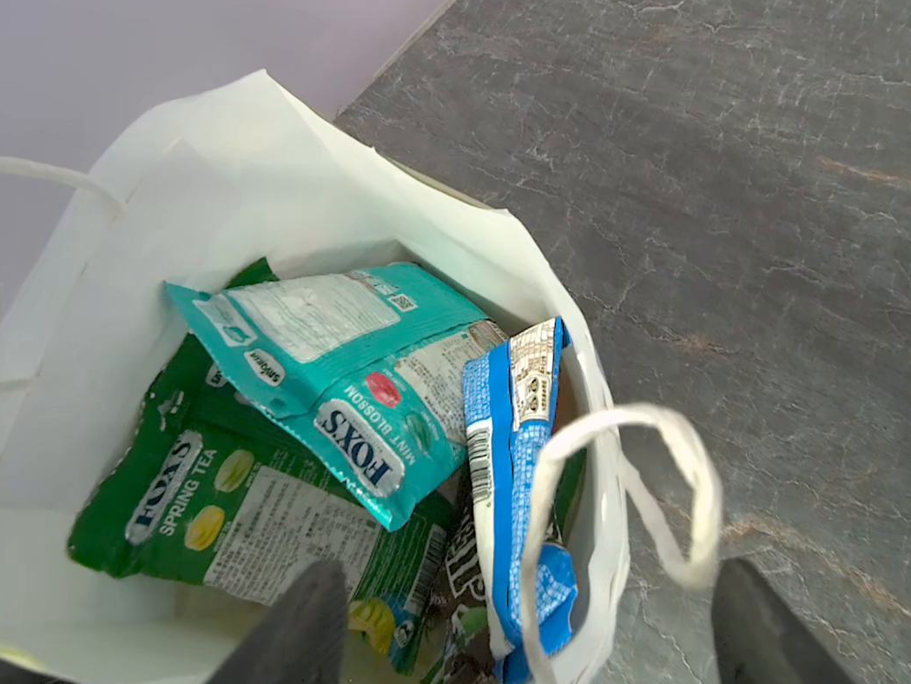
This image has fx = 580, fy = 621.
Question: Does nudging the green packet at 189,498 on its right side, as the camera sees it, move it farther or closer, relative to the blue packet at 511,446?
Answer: farther

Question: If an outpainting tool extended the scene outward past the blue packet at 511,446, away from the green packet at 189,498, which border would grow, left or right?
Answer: right

